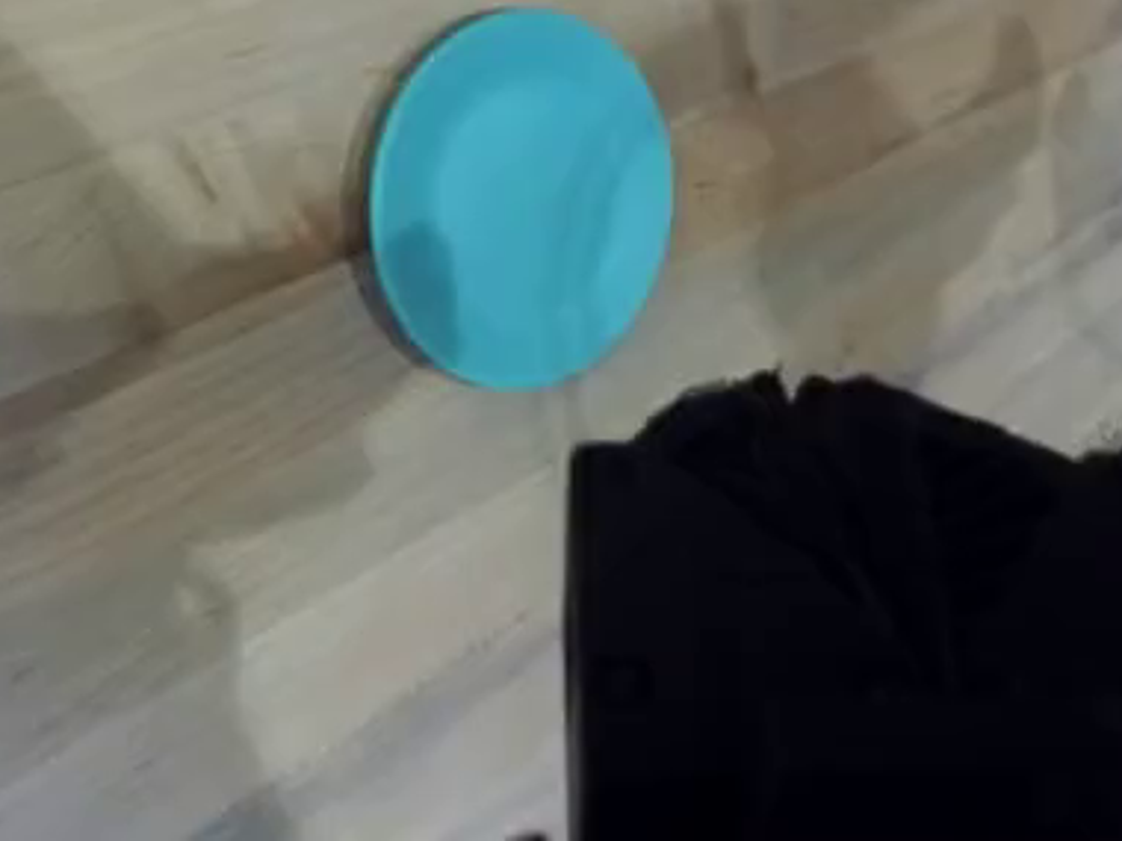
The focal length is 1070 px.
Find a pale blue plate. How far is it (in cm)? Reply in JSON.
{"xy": [524, 149], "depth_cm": 32.7}
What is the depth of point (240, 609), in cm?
29.7
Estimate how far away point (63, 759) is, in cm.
27.3
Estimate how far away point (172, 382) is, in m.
0.275
